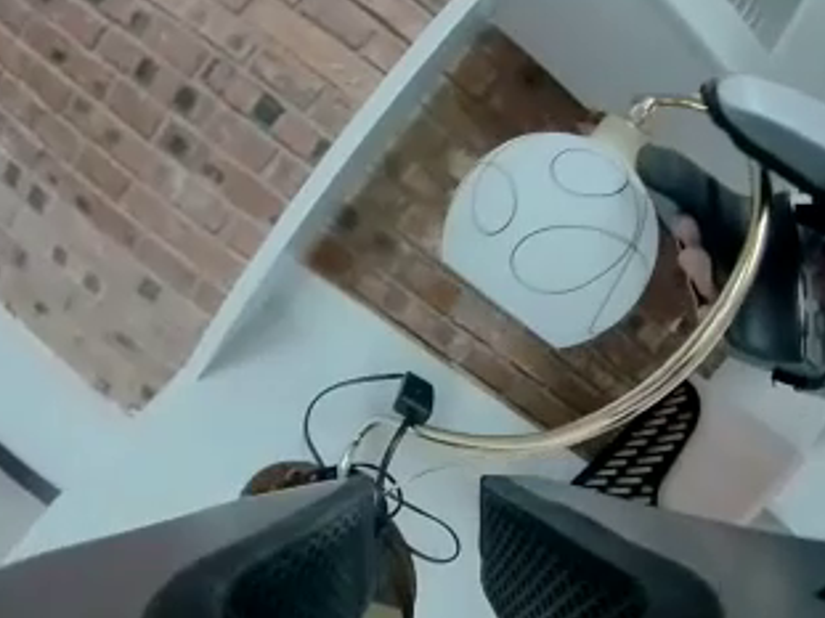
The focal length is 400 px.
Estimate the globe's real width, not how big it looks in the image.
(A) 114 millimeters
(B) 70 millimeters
A
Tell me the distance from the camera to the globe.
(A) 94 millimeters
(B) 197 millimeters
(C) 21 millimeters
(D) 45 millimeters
B
